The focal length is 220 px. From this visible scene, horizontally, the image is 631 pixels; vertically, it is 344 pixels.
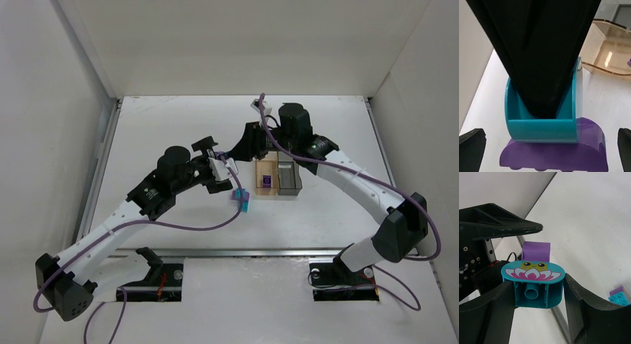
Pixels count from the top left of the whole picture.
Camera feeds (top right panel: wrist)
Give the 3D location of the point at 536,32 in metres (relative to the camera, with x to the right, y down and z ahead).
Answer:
(-0.003, -0.022, 0.094)

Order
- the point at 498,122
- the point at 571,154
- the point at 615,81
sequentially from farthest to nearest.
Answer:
the point at 498,122, the point at 615,81, the point at 571,154

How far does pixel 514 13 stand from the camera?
0.304 ft

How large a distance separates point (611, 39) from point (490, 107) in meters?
0.36

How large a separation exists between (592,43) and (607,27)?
0.140ft

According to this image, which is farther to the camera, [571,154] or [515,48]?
[571,154]

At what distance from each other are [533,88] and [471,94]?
1.946 ft

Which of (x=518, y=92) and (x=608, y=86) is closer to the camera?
(x=518, y=92)

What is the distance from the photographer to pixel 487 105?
24.18 inches

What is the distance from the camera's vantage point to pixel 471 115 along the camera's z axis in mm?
646

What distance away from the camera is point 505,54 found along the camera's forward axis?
0.325 feet

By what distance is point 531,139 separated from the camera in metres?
0.11

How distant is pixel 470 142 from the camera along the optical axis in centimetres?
12.8

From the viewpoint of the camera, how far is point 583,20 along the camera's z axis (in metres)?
0.09

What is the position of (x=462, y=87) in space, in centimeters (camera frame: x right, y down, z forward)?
(-22.9, 0.6, 63.5)

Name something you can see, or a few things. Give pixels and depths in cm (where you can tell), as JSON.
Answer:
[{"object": "amber container", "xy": [619, 74]}, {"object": "curved purple brick", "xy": [554, 152], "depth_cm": 12.1}]

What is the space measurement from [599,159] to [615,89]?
0.30m

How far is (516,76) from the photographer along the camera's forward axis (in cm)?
10.3
